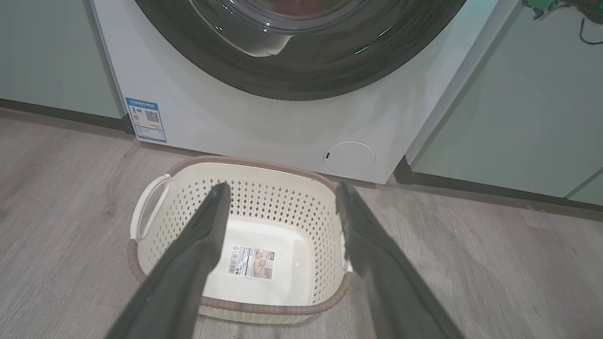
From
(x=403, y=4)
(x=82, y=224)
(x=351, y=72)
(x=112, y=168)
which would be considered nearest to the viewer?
(x=403, y=4)

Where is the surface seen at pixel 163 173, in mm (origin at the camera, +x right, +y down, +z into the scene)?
(-333, 8, 641)

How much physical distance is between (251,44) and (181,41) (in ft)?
0.370

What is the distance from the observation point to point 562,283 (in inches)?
24.40

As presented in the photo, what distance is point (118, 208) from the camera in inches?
22.05

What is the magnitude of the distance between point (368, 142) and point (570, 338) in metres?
0.557

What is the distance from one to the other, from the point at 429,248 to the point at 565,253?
15.39 inches

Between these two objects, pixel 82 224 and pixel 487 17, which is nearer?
pixel 487 17

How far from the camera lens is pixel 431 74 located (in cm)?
46.0

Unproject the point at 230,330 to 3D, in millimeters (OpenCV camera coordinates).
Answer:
(-114, 259, 437)

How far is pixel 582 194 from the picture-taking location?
0.679 meters

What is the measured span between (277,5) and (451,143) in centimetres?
43.9

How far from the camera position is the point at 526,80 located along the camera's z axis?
46.2 centimetres

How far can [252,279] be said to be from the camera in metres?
0.491

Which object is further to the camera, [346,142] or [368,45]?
[346,142]

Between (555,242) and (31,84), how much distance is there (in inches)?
51.90

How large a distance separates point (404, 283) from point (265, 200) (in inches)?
19.21

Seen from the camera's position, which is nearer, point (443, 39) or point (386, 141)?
point (443, 39)

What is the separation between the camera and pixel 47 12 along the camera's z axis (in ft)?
1.397

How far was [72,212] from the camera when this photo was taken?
53.6 centimetres

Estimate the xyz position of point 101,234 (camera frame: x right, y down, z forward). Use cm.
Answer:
(-39.2, 12.8, 51.5)

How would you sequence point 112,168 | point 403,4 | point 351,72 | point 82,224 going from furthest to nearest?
1. point 112,168
2. point 82,224
3. point 351,72
4. point 403,4

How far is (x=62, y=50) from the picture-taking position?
479mm
